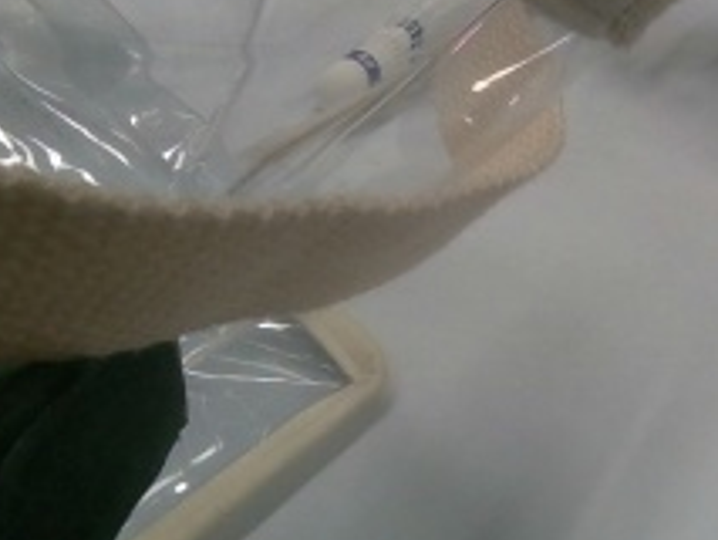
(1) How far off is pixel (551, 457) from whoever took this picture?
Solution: 0.180 metres
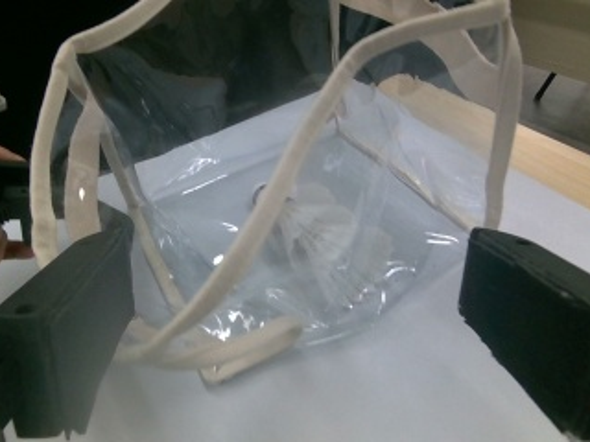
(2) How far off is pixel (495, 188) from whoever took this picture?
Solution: 0.263 metres
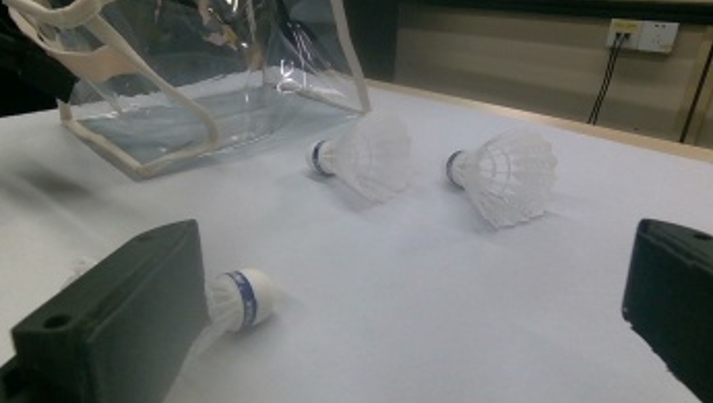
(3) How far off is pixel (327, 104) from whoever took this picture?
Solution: 0.510 metres
